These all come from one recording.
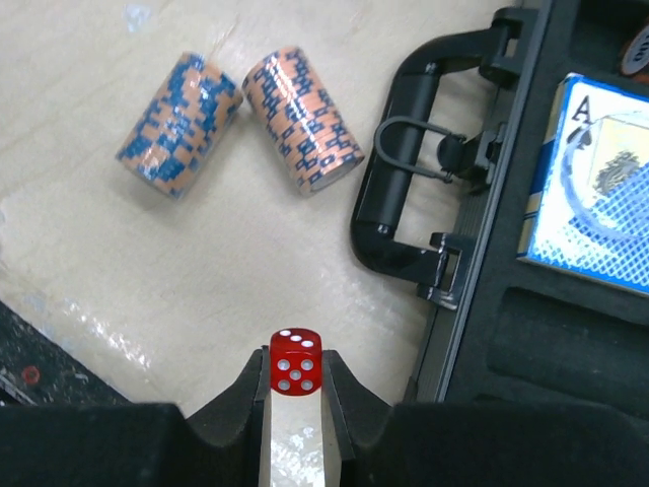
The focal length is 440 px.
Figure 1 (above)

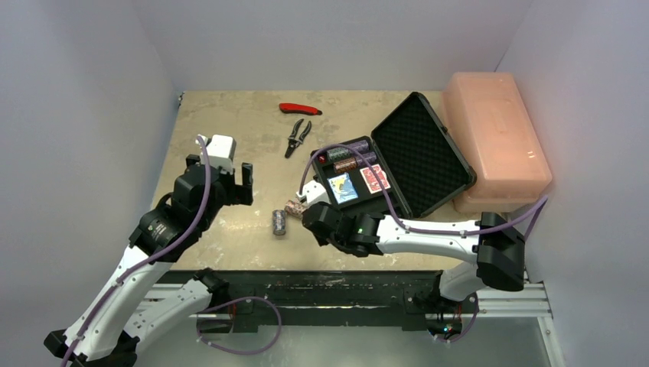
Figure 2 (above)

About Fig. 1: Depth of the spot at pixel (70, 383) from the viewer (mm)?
The depth is 249 millimeters.
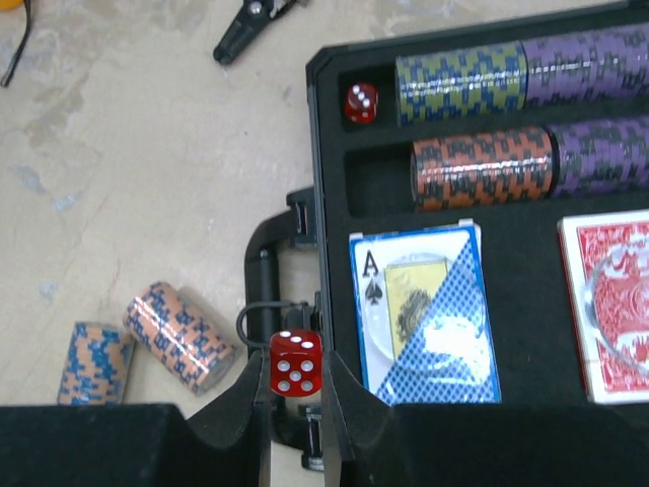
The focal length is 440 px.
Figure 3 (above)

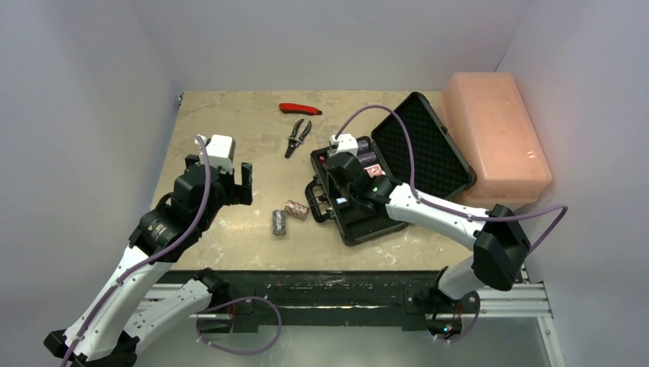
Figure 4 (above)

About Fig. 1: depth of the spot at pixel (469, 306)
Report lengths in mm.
Around 208 millimeters.
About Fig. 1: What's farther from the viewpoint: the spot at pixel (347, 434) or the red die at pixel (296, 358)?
The red die at pixel (296, 358) is the more distant one.
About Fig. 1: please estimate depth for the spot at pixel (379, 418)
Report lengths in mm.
About 82 millimeters.
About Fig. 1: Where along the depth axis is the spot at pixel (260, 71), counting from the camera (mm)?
It's about 226 millimeters away.
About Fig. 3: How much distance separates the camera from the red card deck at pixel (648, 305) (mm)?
It's about 212 millimeters away.
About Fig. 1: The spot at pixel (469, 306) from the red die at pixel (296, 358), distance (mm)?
I get 101 millimeters.
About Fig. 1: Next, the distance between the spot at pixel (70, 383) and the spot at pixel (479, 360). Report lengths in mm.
I'd say 227 millimeters.
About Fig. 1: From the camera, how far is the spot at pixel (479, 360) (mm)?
I'd estimate 204 millimeters.
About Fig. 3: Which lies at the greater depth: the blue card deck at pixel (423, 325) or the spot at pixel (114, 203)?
I'd go with the spot at pixel (114, 203).
